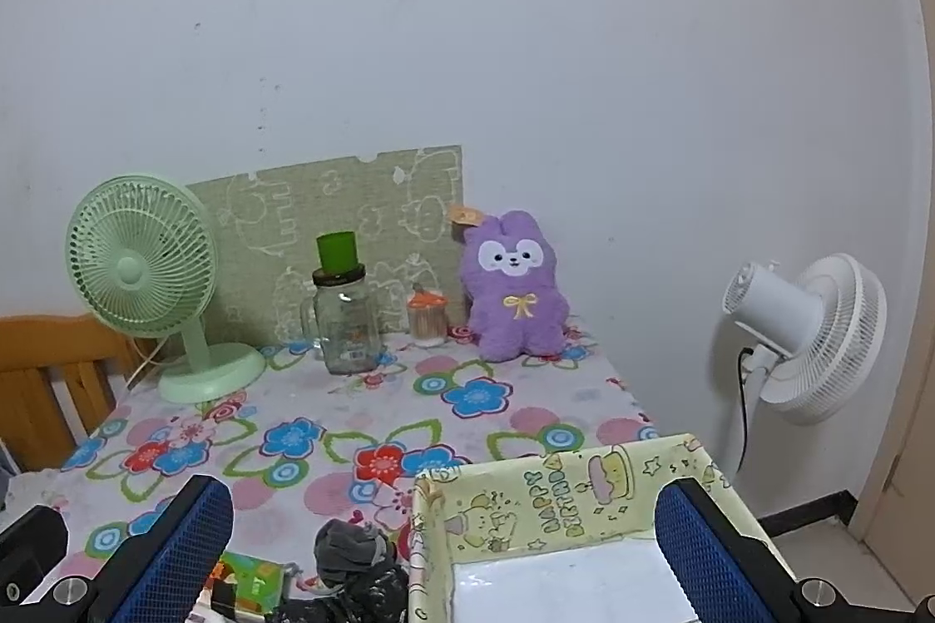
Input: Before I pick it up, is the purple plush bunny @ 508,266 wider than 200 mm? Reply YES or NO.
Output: NO.
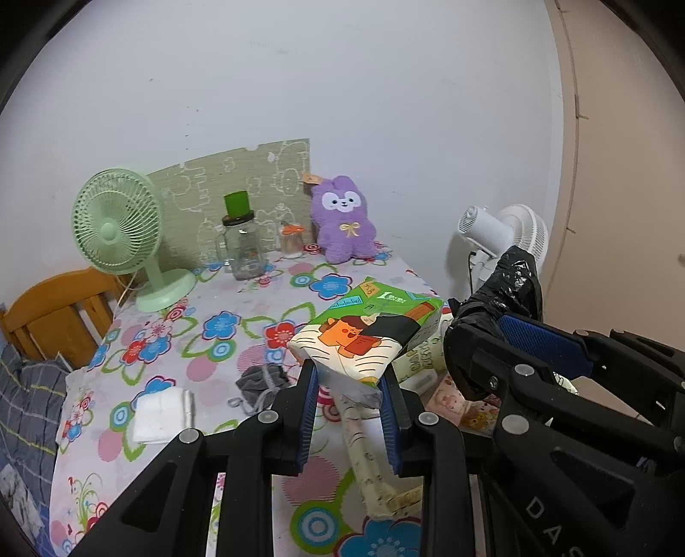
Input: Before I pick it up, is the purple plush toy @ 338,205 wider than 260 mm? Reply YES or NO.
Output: NO.
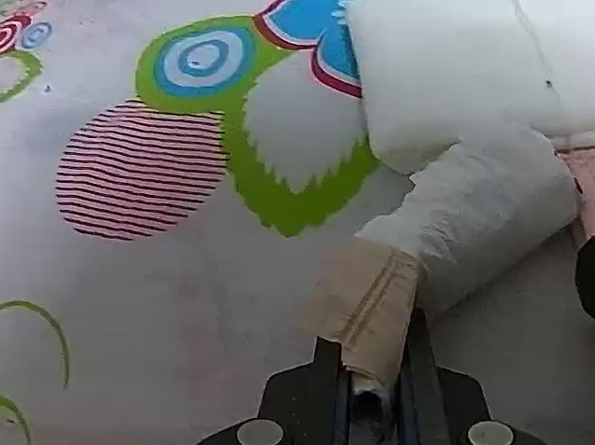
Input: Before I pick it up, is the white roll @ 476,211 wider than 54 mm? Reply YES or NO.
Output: NO.
